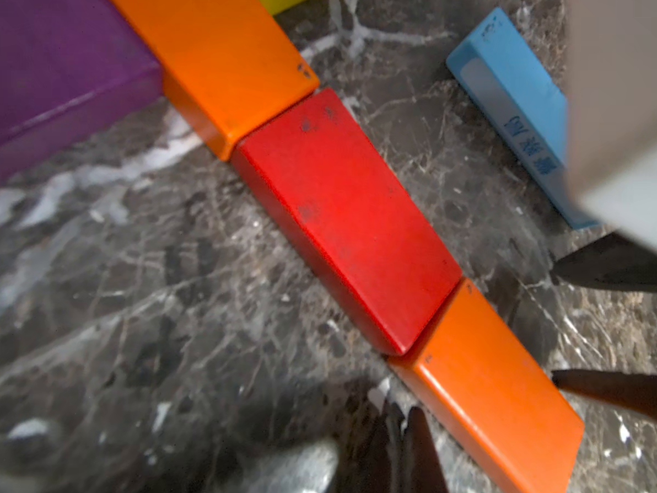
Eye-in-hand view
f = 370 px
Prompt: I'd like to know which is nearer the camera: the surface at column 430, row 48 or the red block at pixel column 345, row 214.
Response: red block at pixel column 345, row 214

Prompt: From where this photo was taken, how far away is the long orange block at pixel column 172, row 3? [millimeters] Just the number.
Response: 84

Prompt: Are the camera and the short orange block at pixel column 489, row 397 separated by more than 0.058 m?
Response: Yes

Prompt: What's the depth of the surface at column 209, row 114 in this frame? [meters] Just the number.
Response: 0.084

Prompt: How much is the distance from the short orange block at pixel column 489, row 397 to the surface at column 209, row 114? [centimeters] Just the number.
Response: 9.5

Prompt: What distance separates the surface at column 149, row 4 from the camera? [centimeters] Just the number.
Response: 8.3

